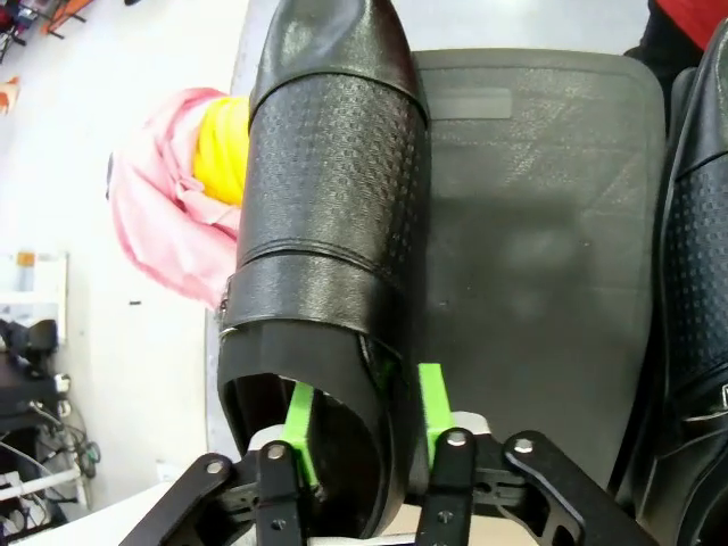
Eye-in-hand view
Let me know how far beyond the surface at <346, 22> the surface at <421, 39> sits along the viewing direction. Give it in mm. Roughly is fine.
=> roughly 1033 millimeters
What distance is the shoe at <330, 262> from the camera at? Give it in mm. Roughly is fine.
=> roughly 132 millimeters
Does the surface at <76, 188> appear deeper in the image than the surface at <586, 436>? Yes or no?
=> yes
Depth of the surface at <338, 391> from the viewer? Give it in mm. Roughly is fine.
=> roughly 116 millimeters
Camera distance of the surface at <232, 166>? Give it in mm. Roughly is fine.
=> roughly 553 millimeters
